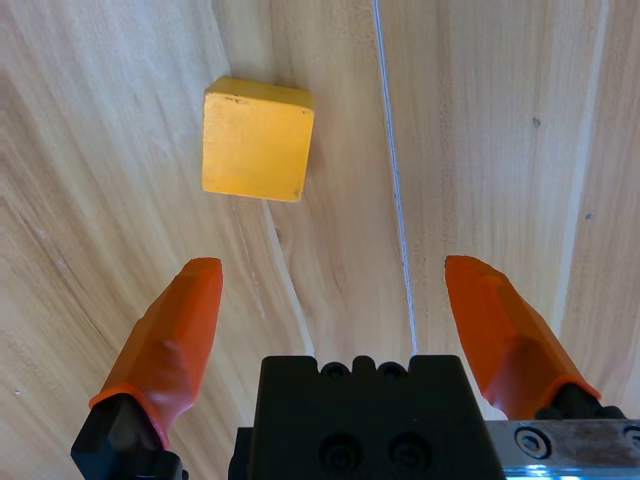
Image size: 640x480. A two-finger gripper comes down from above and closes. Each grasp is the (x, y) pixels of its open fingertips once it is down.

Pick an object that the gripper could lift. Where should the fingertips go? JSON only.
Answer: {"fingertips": [[188, 121], [329, 142]]}

